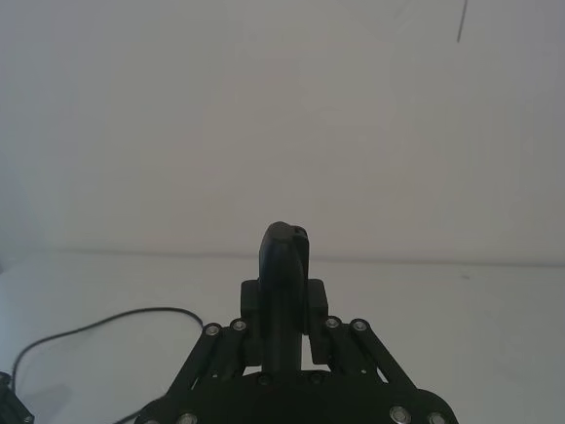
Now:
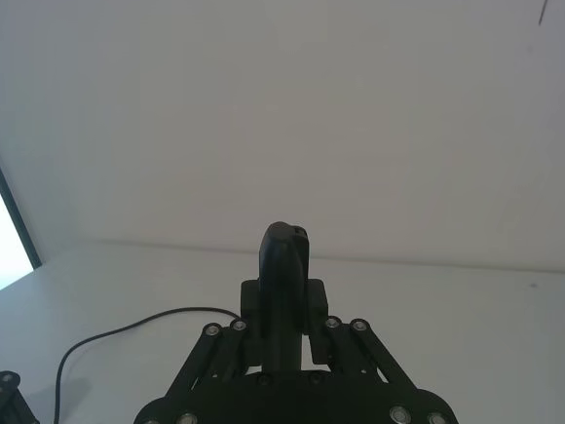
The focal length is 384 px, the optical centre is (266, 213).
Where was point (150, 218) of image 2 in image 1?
[113, 225]
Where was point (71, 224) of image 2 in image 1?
[31, 232]
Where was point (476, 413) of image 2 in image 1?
hidden
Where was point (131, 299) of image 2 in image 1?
[91, 302]
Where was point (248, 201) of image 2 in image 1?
[210, 205]
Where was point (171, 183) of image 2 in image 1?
[134, 189]
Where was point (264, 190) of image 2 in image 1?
[225, 194]
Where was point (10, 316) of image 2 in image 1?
out of view
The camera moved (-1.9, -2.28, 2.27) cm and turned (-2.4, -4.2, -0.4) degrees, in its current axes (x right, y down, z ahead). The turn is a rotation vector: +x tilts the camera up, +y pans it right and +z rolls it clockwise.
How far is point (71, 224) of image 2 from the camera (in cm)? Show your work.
Match in image 1: (31, 232)
Lens distortion: small
With the camera's turn undone = (31, 232) rotated by (2.4, 4.2, 0.4) degrees = (68, 214)
Shift in y = 214 - 224 = -10 px
Pixels from centre = 214 - 213 = 1 px
Depth = (focal length * move down - pixels from centre * move ahead) / shift = (384 * (-2.28) - 1 * 2.27) / (-10) = (-875.52 - 2.27) / (-10) = -877.79 / (-10) = 87.8 cm
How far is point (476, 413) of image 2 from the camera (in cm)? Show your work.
Match in image 1: hidden, so can't triangulate
Depth by eye ≈ 35.9 cm
